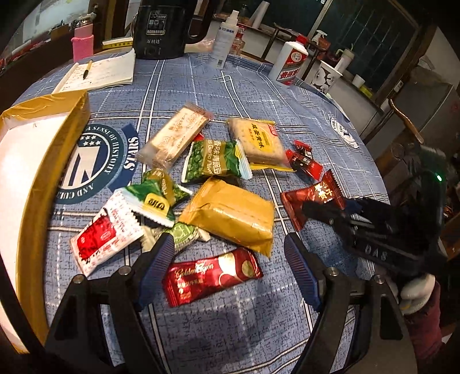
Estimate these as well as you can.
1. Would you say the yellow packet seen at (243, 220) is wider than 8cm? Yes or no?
No.
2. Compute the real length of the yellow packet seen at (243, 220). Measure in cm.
Approximately 6.9cm.
